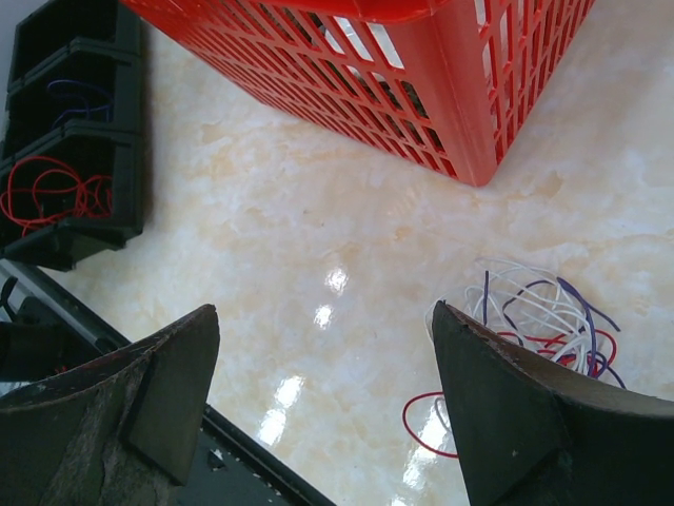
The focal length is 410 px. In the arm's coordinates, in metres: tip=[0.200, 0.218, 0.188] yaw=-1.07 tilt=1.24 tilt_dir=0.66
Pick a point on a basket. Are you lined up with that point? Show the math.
Basket: pixel (434, 81)
Going straight down, the gripper lands at: (434, 356)
Offset right in the image ≈ 0.045 m
Offset up in the image ≈ 0.091 m
Image right, in the arm's axes = (cos(yaw), sin(yaw)) = (cos(-1.07), sin(-1.07)) = (0.480, -0.877)
Image up, in the arm's axes = (-sin(yaw), cos(yaw)) = (0.877, 0.480)
Move = offset right × image right + offset up × image up = 0.045 × (0.480, -0.877) + 0.091 × (0.877, 0.480) = (0.101, 0.004) m
New position = tip + move = (0.200, 0.218) + (0.101, 0.004) = (0.301, 0.222) m
Length of the move = √(0.101² + 0.004²) = 0.101 m
Lined up (within 0.02 m)? 0.101 ≥ 0.02, so no
